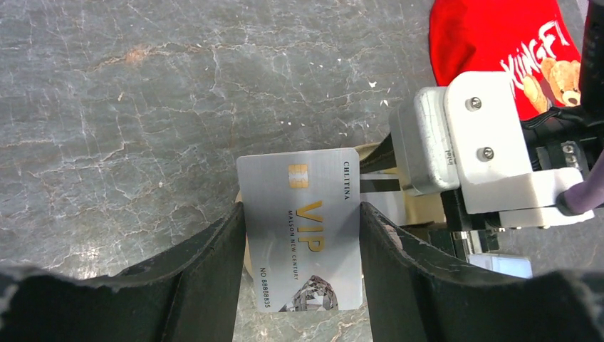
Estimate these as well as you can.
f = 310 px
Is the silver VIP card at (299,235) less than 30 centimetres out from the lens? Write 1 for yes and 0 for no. 1
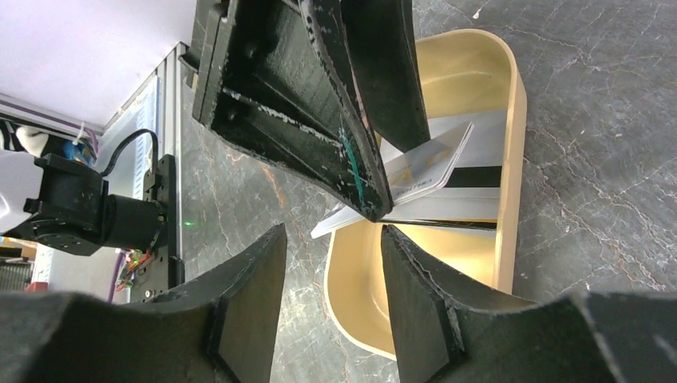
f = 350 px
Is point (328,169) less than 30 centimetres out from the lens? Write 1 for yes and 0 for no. 1
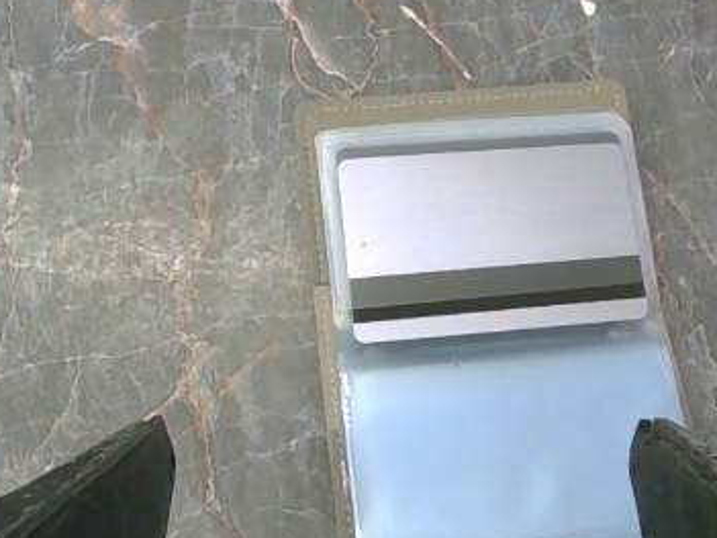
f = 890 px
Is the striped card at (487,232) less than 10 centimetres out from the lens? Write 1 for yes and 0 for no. 0
